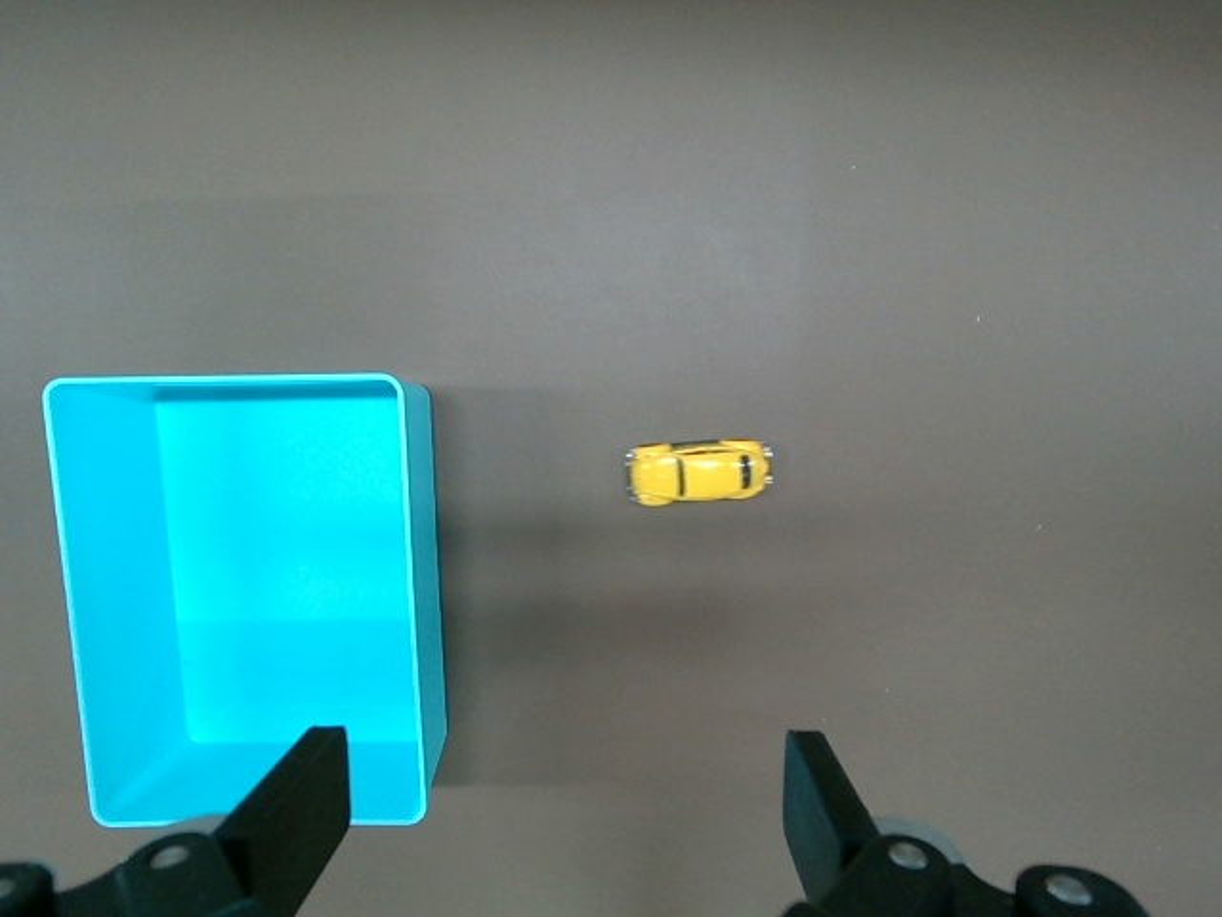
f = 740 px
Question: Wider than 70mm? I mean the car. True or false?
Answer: false

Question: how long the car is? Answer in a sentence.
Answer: The real-world length of the car comes to approximately 113mm.

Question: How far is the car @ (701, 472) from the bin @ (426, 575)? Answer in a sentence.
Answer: The straight-line distance between the car and the bin is 221mm.

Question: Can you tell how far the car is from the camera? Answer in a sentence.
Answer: From where the picture was taken, the car is about 557mm away.

